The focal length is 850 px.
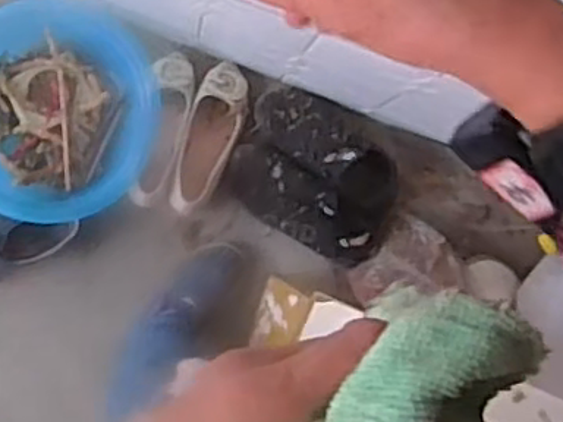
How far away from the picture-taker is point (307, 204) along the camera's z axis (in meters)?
1.202

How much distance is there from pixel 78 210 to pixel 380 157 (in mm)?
412

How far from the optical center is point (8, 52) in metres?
1.165

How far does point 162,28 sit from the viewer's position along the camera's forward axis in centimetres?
118.4

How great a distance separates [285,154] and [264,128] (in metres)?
0.047

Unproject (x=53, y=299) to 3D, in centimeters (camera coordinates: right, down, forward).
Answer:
(-33.7, 13.1, 123.3)

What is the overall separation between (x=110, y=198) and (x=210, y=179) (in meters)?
0.151

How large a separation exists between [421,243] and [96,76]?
51.2 centimetres

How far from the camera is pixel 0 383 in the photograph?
1.250 m

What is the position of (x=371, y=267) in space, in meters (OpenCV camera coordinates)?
(0.118, 0.075, 1.199)

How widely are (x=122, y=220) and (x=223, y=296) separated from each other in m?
0.192

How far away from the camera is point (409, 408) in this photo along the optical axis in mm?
230

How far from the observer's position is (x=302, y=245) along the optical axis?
3.992 feet

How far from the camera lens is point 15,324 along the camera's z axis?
1234 millimetres

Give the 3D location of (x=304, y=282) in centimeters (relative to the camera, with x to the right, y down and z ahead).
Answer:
(2.8, 9.8, 122.3)

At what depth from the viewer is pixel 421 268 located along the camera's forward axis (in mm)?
1221

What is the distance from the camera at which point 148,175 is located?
45.21 inches
